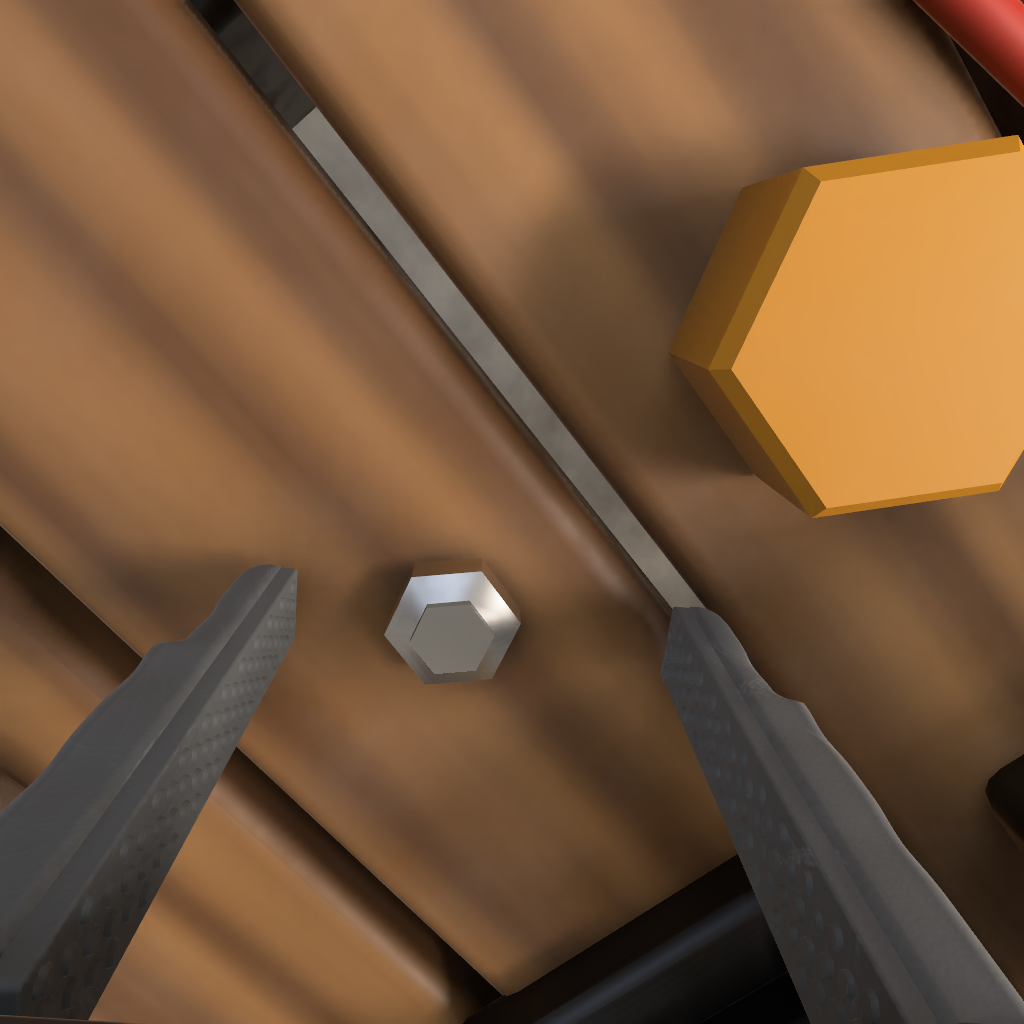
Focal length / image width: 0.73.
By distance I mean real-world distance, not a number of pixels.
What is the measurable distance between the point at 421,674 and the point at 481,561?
28 mm

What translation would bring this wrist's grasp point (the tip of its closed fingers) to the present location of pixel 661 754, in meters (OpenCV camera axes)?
(0.043, 0.036, 0.021)

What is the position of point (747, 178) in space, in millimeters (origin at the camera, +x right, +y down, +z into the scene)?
(46, -65, 148)

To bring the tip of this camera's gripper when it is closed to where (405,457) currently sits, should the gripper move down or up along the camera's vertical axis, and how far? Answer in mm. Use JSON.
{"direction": "up", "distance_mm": 36}

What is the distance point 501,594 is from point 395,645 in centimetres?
2.6

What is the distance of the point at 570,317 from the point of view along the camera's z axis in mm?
155

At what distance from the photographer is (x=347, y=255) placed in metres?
0.151

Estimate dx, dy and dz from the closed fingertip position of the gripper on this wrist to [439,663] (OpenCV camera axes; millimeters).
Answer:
(-9, 8, -4)

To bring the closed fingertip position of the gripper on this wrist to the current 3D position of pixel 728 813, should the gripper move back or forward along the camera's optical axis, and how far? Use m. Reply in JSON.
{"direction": "back", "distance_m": 0.044}

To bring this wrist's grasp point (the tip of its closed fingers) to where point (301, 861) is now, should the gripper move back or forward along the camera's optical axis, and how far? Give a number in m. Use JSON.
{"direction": "forward", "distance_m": 0.031}

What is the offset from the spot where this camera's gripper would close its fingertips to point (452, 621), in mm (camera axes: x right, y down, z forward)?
(-6, -1, -6)

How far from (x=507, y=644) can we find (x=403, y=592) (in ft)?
0.084

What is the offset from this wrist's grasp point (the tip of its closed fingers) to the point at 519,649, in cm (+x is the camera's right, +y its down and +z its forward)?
(0.8, 0.8, 1.1)

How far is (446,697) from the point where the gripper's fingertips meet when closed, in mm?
26

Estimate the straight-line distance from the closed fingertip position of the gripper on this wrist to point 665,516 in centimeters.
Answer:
4.7

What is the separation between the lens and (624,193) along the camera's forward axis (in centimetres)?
14.8

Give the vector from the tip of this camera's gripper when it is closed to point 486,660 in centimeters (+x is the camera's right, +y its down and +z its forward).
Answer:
(0.1, 0.8, 0.0)

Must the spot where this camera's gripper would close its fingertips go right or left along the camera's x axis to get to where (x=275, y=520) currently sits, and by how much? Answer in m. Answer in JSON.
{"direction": "left", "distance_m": 0.046}

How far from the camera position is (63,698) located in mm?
177

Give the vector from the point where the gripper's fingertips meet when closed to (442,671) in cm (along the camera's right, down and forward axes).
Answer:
(-0.9, 1.0, -0.3)
